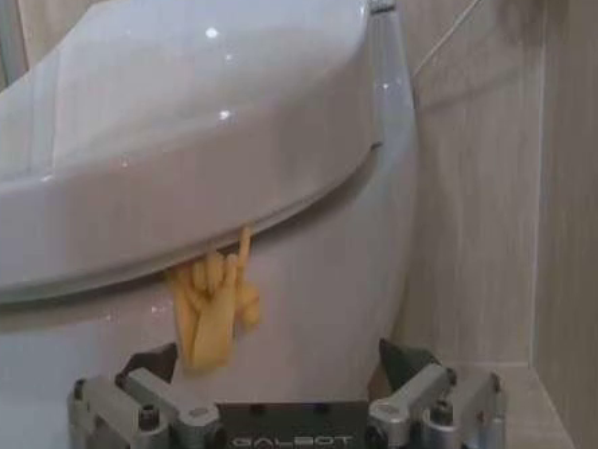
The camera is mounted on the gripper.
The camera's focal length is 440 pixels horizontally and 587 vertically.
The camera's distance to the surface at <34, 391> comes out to 19.6 centimetres.
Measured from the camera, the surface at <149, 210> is 18.7 centimetres away.
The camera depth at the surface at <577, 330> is 56.3 centimetres.
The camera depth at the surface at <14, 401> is 19.8 centimetres.
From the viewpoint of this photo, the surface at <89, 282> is 18.5 centimetres away.
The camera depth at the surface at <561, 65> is 66.6 centimetres.
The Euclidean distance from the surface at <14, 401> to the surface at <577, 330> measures 60.2 centimetres.
